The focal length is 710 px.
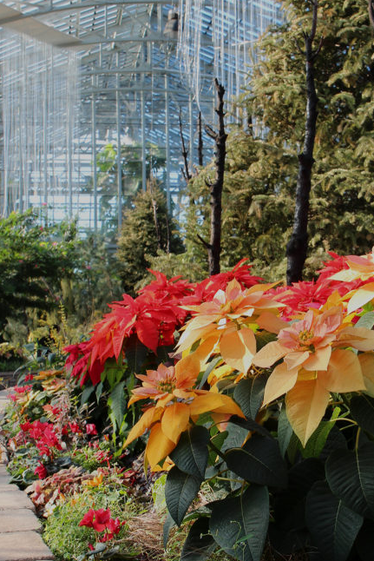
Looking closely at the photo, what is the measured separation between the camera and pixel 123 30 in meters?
19.9

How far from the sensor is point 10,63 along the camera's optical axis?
55.3 feet

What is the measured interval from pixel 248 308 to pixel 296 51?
662 cm

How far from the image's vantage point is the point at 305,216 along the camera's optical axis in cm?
302

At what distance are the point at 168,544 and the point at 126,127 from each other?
739 inches

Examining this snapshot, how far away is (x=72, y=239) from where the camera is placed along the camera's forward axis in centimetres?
1301

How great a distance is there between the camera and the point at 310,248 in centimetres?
725

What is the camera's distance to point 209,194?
7.05 metres

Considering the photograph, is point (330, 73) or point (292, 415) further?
point (330, 73)

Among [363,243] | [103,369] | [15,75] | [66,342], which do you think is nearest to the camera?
[103,369]

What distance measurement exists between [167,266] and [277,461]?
6.06 m

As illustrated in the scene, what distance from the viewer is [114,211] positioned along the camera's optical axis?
19.1 m

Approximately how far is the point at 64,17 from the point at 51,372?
16248 millimetres

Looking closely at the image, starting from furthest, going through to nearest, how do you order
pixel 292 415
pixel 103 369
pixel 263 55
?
pixel 263 55
pixel 103 369
pixel 292 415

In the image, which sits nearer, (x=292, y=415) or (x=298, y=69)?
(x=292, y=415)

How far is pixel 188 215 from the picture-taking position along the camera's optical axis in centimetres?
777

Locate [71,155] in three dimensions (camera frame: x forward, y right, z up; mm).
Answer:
(17120, -2722, 2952)

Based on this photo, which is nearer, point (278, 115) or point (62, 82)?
point (278, 115)

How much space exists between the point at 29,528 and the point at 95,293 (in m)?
11.1

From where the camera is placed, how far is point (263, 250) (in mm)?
7278

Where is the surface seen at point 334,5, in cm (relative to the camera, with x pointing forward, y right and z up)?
(718, 146, 271)

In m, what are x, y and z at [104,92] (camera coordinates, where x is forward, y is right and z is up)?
(19.61, -2.22, 5.05)

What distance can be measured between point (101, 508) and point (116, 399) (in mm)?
305
